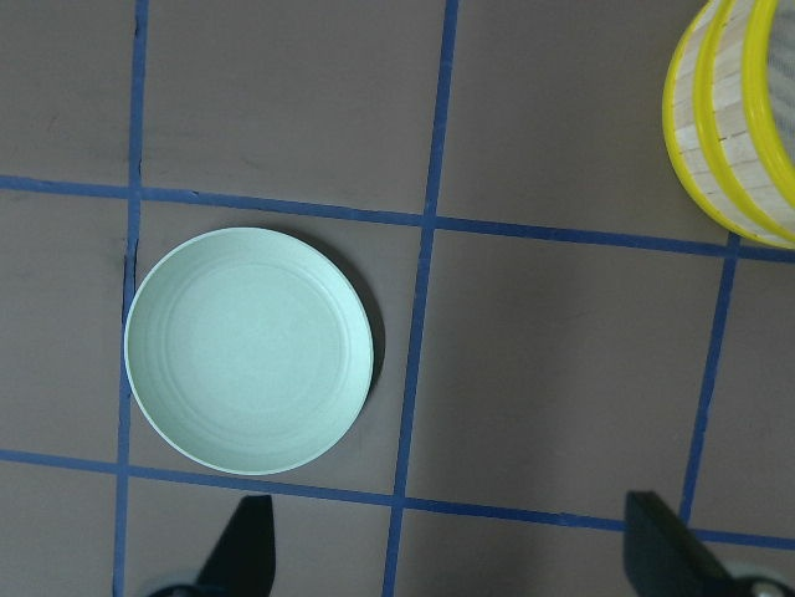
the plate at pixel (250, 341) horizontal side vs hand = left
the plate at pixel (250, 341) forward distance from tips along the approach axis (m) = 0.322
